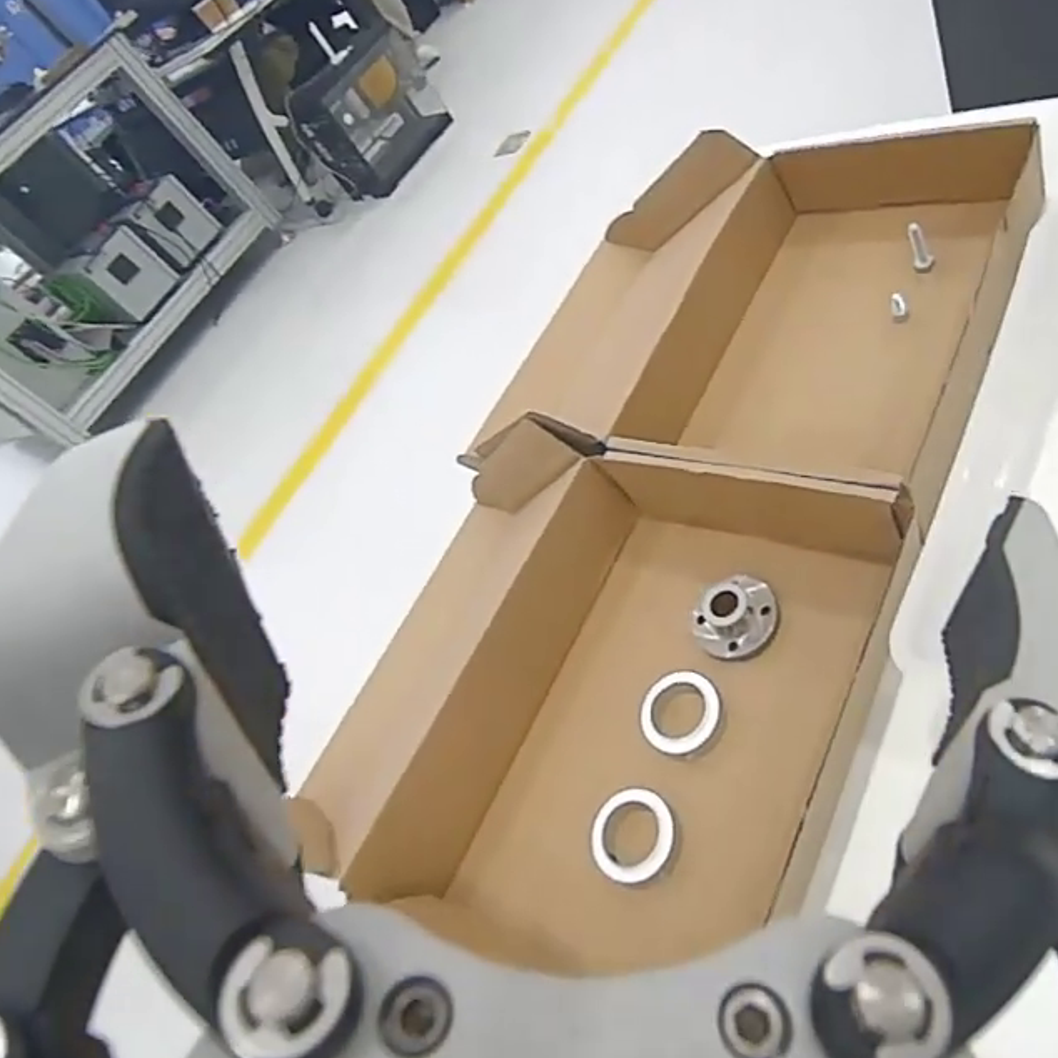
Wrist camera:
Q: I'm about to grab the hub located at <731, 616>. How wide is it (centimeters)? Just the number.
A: 5.3
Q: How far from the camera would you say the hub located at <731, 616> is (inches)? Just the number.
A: 19.0
